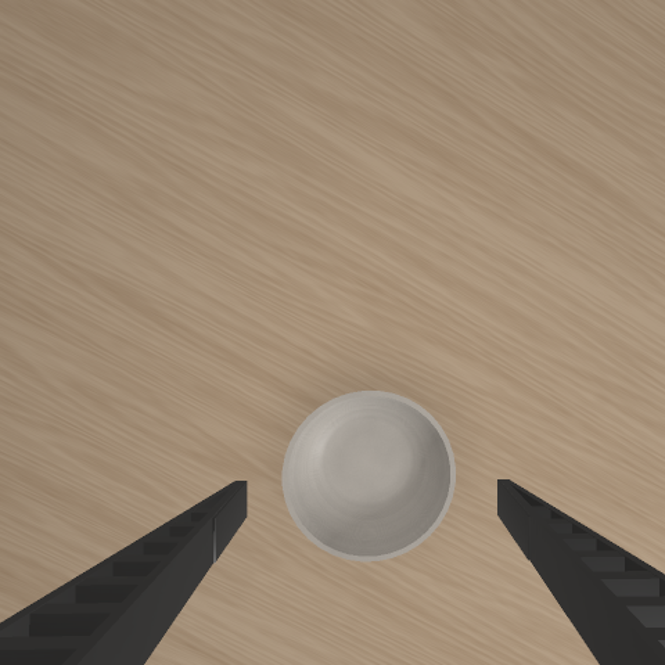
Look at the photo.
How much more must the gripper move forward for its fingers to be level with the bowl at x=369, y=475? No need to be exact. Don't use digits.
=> eight centimetres
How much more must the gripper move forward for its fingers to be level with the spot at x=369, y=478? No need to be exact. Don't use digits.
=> eight centimetres
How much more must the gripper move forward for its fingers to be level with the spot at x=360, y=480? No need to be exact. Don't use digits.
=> eight centimetres
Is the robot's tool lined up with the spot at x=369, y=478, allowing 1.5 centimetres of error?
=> no
